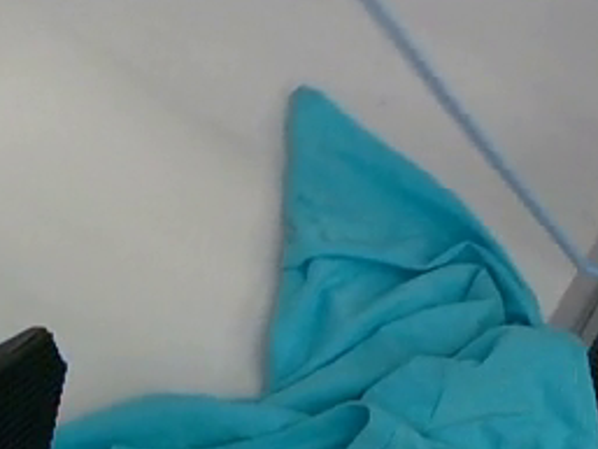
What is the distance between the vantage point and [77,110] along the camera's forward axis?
24.64 inches

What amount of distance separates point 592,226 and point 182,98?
309 millimetres

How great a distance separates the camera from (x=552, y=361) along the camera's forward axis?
0.55 meters

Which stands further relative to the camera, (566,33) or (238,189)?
(566,33)

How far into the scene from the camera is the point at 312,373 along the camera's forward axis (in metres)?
0.53

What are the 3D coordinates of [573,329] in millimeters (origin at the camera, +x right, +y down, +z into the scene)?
(187, 71, 608)

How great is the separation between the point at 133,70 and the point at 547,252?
321mm

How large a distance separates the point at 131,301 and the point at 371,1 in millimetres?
325

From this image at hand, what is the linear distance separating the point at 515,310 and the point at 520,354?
49 mm

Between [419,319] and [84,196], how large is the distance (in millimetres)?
229

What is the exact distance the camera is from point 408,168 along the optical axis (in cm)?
62.8

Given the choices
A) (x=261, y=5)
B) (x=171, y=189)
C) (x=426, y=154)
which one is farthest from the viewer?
(x=261, y=5)

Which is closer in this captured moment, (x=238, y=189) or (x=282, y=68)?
(x=238, y=189)

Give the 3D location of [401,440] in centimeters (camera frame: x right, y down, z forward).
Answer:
(5.5, 11.6, 48.3)

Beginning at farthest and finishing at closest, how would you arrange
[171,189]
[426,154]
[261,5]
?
[261,5] > [426,154] > [171,189]

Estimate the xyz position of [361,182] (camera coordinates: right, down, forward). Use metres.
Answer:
(0.044, -0.029, 0.624)

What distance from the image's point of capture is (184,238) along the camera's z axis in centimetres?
59.0

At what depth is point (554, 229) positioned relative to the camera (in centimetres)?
64.3

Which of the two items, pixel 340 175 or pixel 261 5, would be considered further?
pixel 261 5

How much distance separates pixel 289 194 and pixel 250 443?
7.06 inches

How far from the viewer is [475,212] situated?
0.64 meters

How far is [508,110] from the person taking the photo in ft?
2.28

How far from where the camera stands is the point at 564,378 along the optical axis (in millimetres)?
553
